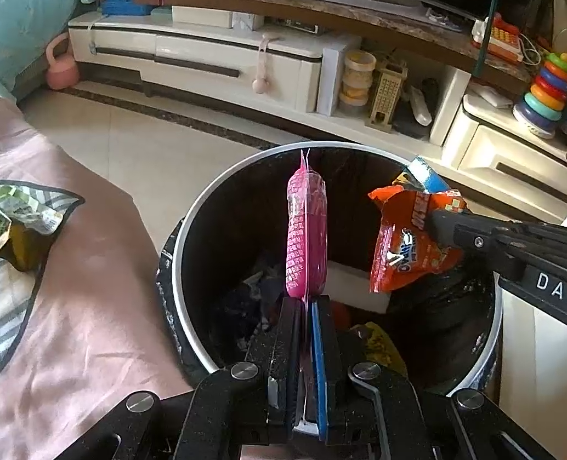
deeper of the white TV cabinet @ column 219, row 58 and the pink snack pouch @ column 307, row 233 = The white TV cabinet.
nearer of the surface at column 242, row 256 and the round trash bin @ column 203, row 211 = The round trash bin @ column 203, row 211.
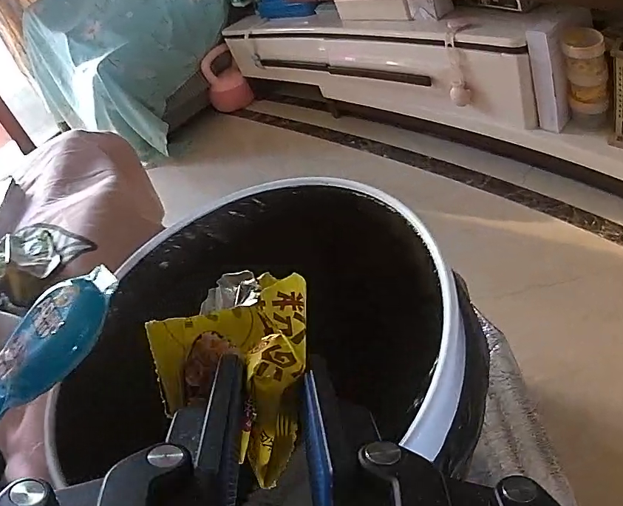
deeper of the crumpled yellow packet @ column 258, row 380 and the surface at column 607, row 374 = The surface at column 607, row 374.
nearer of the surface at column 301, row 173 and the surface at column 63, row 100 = The surface at column 301, row 173.
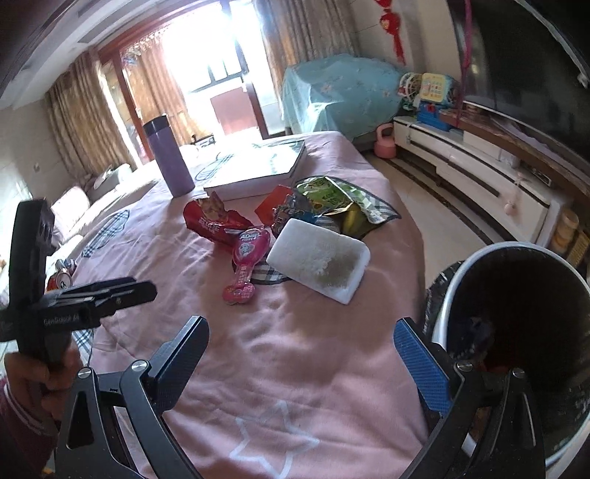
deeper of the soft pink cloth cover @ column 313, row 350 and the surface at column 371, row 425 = The soft pink cloth cover @ column 313, row 350.
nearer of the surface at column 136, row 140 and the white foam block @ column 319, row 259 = The white foam block @ column 319, row 259.
